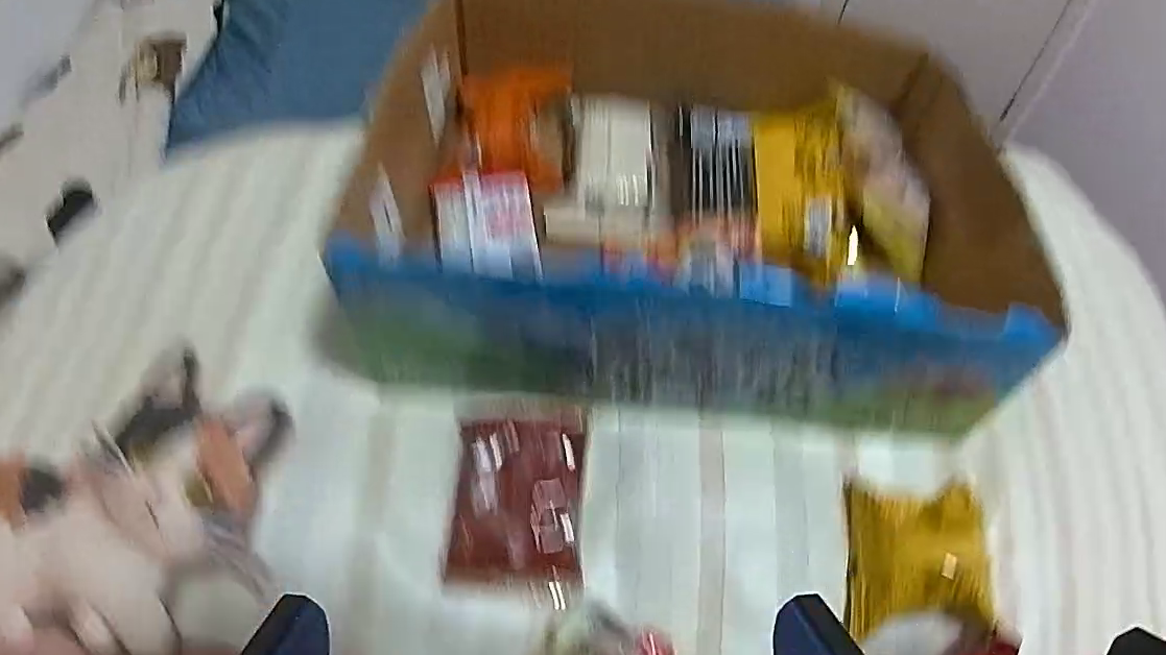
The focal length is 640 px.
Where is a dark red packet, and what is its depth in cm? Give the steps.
Position in the image: (518, 498)
Edge pixels: (511, 584), (517, 418)
Apparent size = √((517 − 511)² + (584 − 418)²) = 166 px
Physical size ≈ 7.9 cm
Distance from the camera = focal length × physical size / apparent size = 640 × 7.9 / 166 = 30.5 cm
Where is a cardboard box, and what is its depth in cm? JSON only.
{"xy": [690, 28], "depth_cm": 34.4}
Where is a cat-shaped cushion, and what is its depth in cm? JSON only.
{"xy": [105, 529], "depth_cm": 27.4}
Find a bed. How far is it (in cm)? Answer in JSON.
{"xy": [147, 299], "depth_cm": 32.7}
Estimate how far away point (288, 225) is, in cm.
34.8
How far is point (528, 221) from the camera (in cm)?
34.9
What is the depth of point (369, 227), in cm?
27.1
